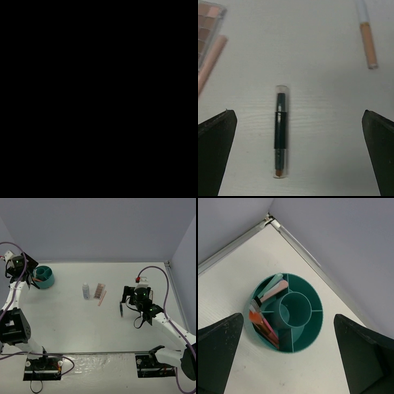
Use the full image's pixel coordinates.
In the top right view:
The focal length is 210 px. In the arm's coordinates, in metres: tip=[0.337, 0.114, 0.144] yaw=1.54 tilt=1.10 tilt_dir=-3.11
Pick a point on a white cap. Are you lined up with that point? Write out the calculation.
White cap: at (362, 12)
Going straight down, the gripper lands at: (313, 125)
Gap right in the picture ≈ 0.075 m
Gap up in the picture ≈ 0.161 m
Picture right, in the arm's axes = (cos(yaw), sin(yaw)) = (cos(1.54), sin(1.54)) = (0.031, 1.000)
Picture up, in the arm's axes = (-sin(yaw), cos(yaw)) = (-1.000, 0.031)
Move = gap right * picture right + gap up * picture up = 0.075 * (0.031, 1.000) + 0.161 * (-1.000, 0.031) = (-0.159, 0.080) m
Goal = tip + move = (0.337, 0.114) + (-0.159, 0.080) = (0.178, 0.194) m
Length of the move = sqrt((-0.159)^2 + 0.080^2) = 0.178 m
Lined up (within 0.02 m)? 0.178 >= 0.02, so no
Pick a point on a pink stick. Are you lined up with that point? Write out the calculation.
Pink stick: at (204, 73)
Going straight down, the gripper lands at: (313, 125)
Gap right in the picture ≈ -0.163 m
Gap up in the picture ≈ 0.079 m
Picture right, in the arm's axes = (cos(yaw), sin(yaw)) = (cos(1.54), sin(1.54)) = (0.031, 1.000)
Picture up, in the arm's axes = (-sin(yaw), cos(yaw)) = (-1.000, 0.031)
Move = gap right * picture right + gap up * picture up = -0.163 * (0.031, 1.000) + 0.079 * (-1.000, 0.031) = (-0.084, -0.161) m
Goal = tip + move = (0.337, 0.114) + (-0.084, -0.161) = (0.253, -0.047) m
Length of the move = sqrt((-0.084)^2 + (-0.161)^2) = 0.182 m
Lined up (within 0.02 m)? 0.182 >= 0.02, so no
